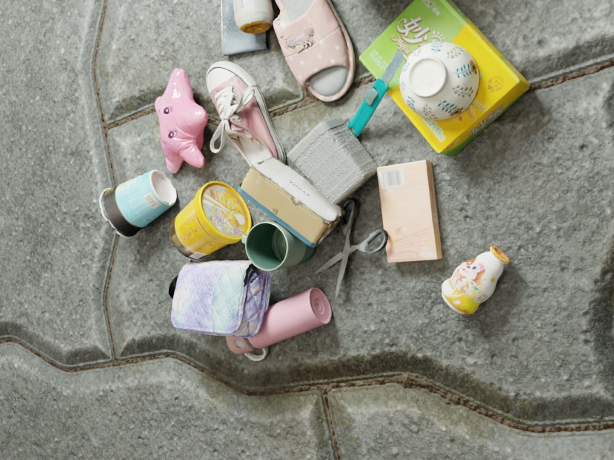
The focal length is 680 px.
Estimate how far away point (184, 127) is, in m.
1.242
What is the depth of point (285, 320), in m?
1.162
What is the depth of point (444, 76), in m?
0.935
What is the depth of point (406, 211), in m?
1.069
